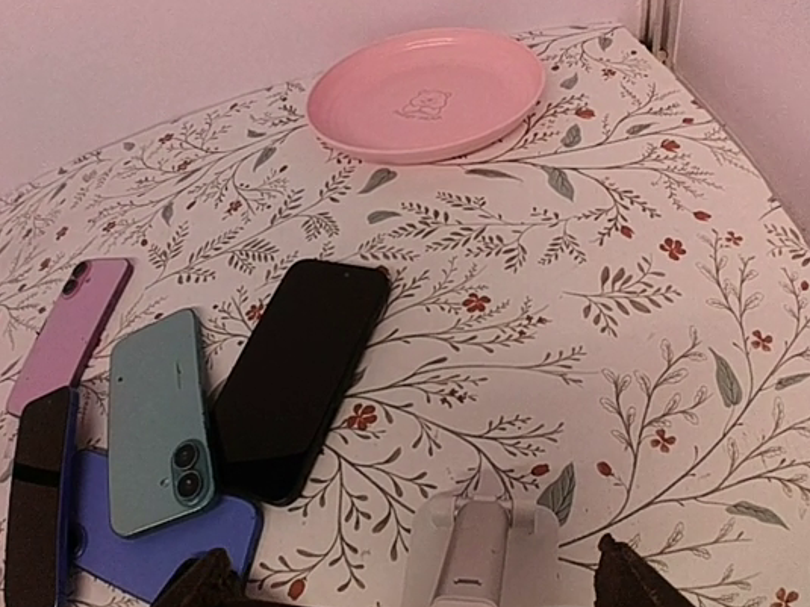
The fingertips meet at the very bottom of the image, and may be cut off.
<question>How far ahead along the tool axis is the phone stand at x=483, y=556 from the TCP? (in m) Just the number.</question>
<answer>0.052</answer>
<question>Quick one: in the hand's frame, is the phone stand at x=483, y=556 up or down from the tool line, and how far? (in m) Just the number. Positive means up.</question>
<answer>-0.060</answer>
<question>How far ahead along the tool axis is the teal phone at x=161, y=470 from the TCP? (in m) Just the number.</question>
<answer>0.124</answer>
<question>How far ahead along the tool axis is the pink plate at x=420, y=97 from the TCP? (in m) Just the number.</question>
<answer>0.390</answer>
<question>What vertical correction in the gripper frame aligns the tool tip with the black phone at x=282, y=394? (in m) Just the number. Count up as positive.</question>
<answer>-0.066</answer>
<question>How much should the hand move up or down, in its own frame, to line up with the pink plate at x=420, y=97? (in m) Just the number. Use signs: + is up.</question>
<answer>0.078</answer>
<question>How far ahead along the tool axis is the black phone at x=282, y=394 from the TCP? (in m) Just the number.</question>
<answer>0.164</answer>
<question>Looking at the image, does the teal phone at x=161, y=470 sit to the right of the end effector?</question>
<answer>nope</answer>
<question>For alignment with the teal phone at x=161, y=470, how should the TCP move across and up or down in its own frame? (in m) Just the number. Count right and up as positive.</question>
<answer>-0.136, -0.092</answer>
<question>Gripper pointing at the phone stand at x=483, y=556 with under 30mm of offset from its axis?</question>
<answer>nope</answer>
